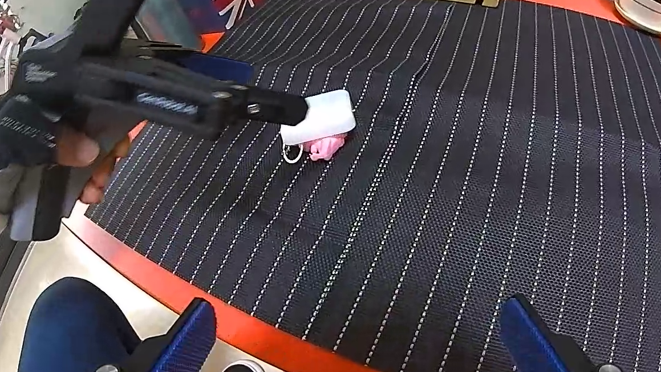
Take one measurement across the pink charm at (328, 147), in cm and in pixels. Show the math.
Actual size: about 2.6 cm
Edge pixels: (309, 153), (343, 144)
Size in the image = sqrt((343 - 309)^2 + (153 - 144)^2) = 35 px
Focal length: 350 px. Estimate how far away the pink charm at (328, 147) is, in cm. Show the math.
Distance = focal length * actual size / size in the image = 350 * 2.6 / 35 = 26.0 cm
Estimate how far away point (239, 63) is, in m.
0.251
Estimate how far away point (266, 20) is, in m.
0.423
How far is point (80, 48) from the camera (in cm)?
11.2
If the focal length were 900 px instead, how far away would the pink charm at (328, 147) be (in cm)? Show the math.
Distance = focal length * actual size / size in the image = 900 * 2.6 / 35 = 66.9 cm
